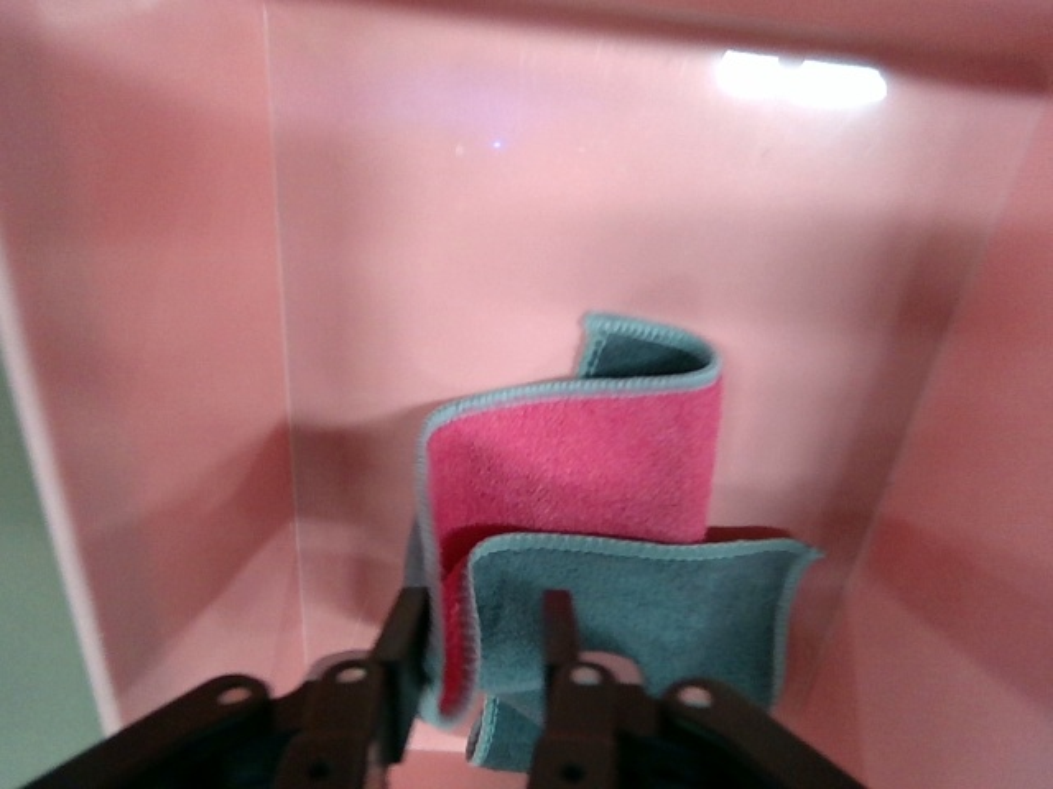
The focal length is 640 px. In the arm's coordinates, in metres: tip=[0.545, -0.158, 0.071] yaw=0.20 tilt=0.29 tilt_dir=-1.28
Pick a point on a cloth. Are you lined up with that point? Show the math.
Cloth: pixel (576, 493)
Going straight down, the gripper lands at: (491, 514)
Gap right in the image ~ 0.028 m
Gap up in the image ~ 0.007 m
Image right, in the arm's axes = (cos(yaw), sin(yaw)) = (cos(0.20), sin(0.20)) = (0.980, 0.199)
Image up, in the arm's axes = (-sin(yaw), cos(yaw)) = (-0.199, 0.980)
Move = gap right * image right + gap up * image up = 0.028 * (0.980, 0.199) + 0.007 * (-0.199, 0.980) = (0.026, 0.012) m
New position = tip + move = (0.545, -0.158) + (0.026, 0.012) = (0.571, -0.146) m
Distance to move = sqrt(0.026**2 + 0.012**2) = 0.029 m
Lined up (within 0.02 m)? 0.029 >= 0.02, so no
